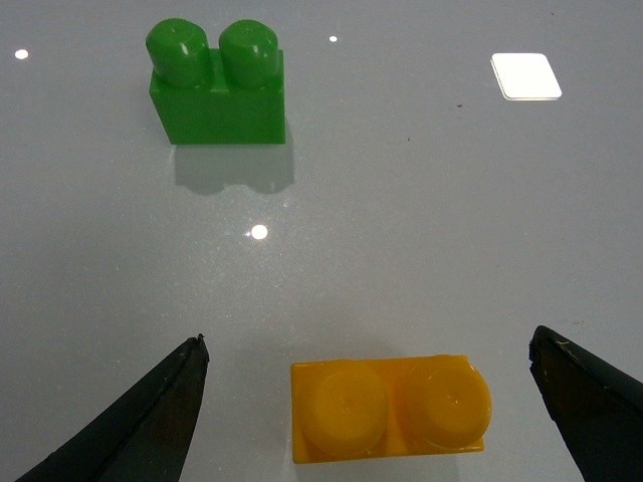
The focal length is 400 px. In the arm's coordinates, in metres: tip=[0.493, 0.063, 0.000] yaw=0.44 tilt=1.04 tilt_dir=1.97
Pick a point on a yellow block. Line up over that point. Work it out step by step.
Yellow block: at (358, 409)
Spot straight below the gripper: (343, 354)
Gap right in the picture: about 0.005 m
Gap up in the picture: about -0.016 m
Picture right, in the arm's axes = (cos(yaw), sin(yaw)) = (cos(0.44), sin(0.44)) = (0.905, 0.426)
Picture up, in the arm's axes = (-sin(yaw), cos(yaw)) = (-0.426, 0.905)
Move = gap right * picture right + gap up * picture up = 0.005 * (0.905, 0.426) + (-0.016) * (-0.426, 0.905) = (0.011, -0.012) m
Goal = tip + move = (0.493, 0.063) + (0.011, -0.012) = (0.504, 0.051) m
Distance to move = sqrt(0.011^2 + (-0.012)^2) = 0.016 m
Lined up already (within 0.02 m)? 0.016 < 0.02, so yes
